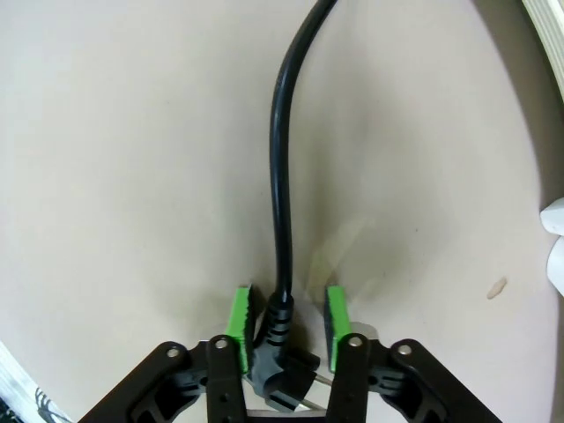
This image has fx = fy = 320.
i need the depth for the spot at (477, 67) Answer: 12.1cm.
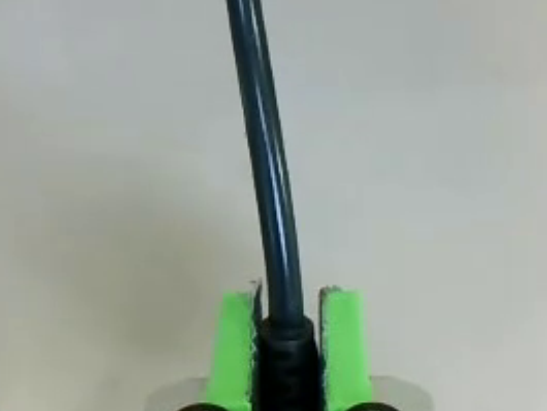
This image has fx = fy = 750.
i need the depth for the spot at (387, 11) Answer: 29.0cm.
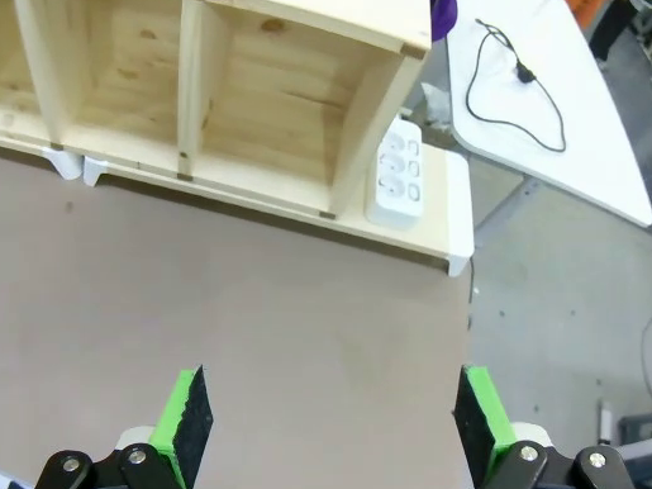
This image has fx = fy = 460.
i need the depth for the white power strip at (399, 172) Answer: 62.2cm.
